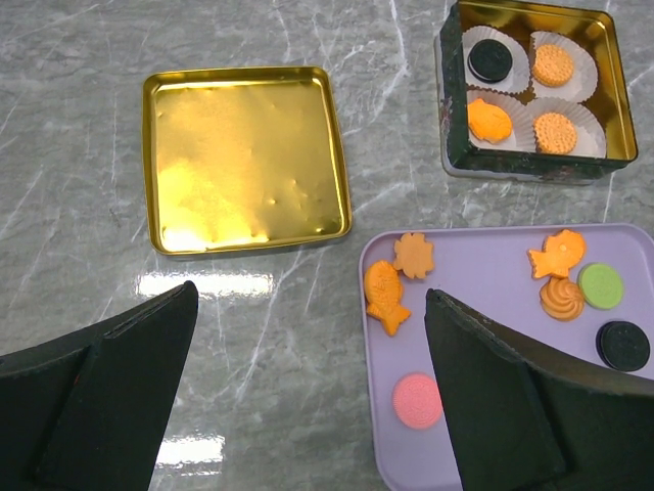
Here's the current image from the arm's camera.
Estimate how far the surface at (551,222) lies from the surface at (404,366) in the physical scene.
A: 0.100 metres
B: 0.212 metres
B
Give the depth of the surface at (46,287) relative to the camera.
A: 0.626 metres
B: 0.325 metres
C: 1.207 metres
B
Along the viewing direction, how far away is the surface at (274,278)?
A: 0.073 metres
B: 0.208 metres
C: 0.123 metres
D: 0.351 metres
D
How far apart are the surface at (274,278) and the surface at (46,287) in real space, point to point?
A: 0.049 metres
B: 0.096 metres
C: 0.186 metres
C
If I drew a straight line from the surface at (169,43) to the surface at (104,203), how long would it be?
A: 0.585 metres
B: 0.318 metres
C: 1.078 metres
D: 0.173 metres
D
between the surface at (404,366) and the surface at (487,47) which is further from camera
A: the surface at (487,47)
B: the surface at (404,366)
A
What's the camera depth reading for the surface at (104,203)?
A: 0.347 metres
B: 0.191 metres
A
What depth would a depth sensor at the camera report for the surface at (551,222)?
A: 0.400 metres
B: 0.278 metres
C: 0.577 metres
A
